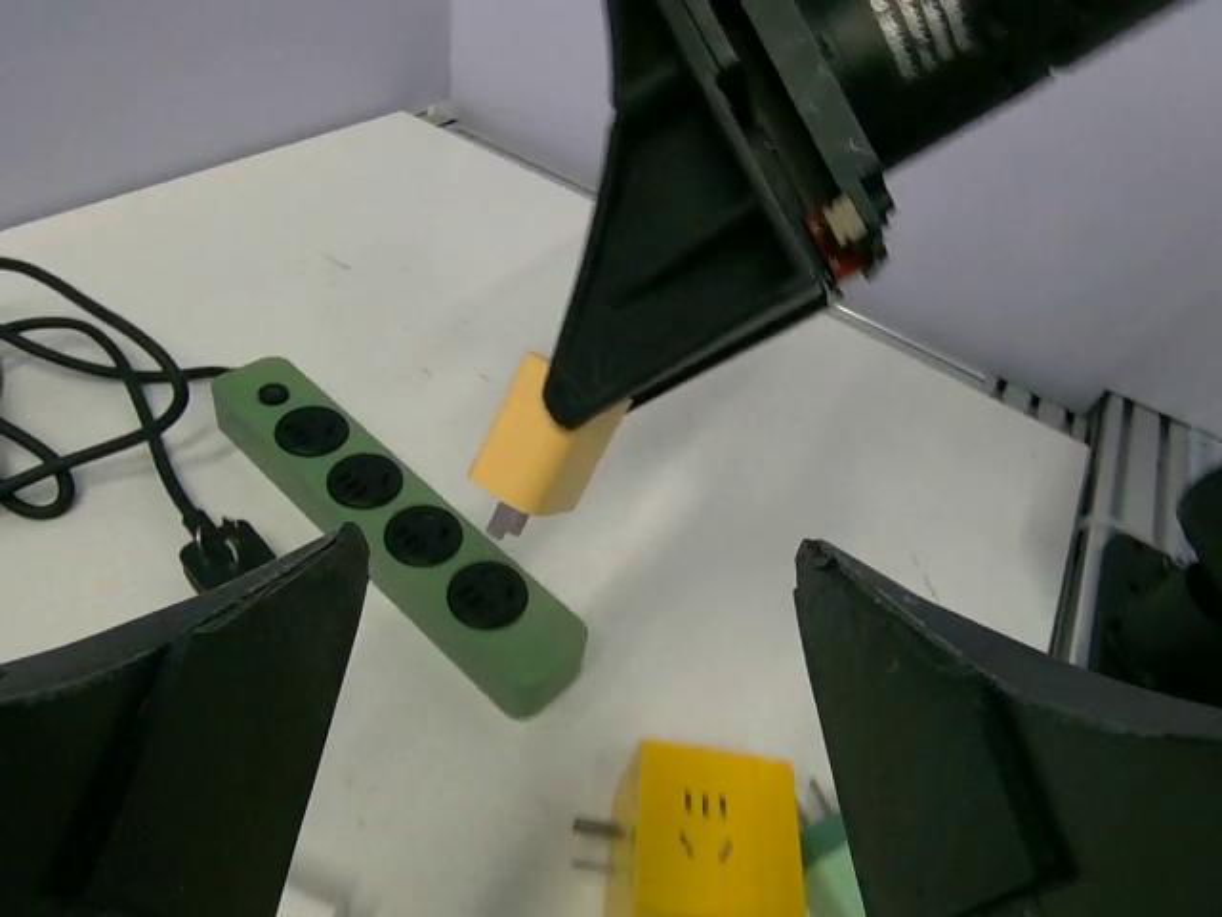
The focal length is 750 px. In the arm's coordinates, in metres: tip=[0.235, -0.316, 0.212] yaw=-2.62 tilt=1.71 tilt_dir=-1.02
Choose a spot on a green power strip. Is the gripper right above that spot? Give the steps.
Green power strip: at (503, 629)
Where the gripper would land: (504, 893)
Error right in the picture ≈ -0.014 m
Error up in the picture ≈ 0.096 m
Picture right, in the arm's axes = (cos(yaw), sin(yaw)) = (cos(-2.62), sin(-2.62)) = (-0.867, -0.498)
Picture up, in the arm's axes = (-sin(yaw), cos(yaw)) = (0.498, -0.867)
Move = error right · picture right + error up · picture up = -0.014 · (-0.867, -0.498) + 0.096 · (0.498, -0.867) = (0.060, -0.076) m
Goal = tip + move = (0.235, -0.316) + (0.060, -0.076) = (0.295, -0.392) m
Length of the move = √(0.060² + (-0.076)²) = 0.097 m
Lined up (within 0.02 m)? 0.097 ≥ 0.02, so no
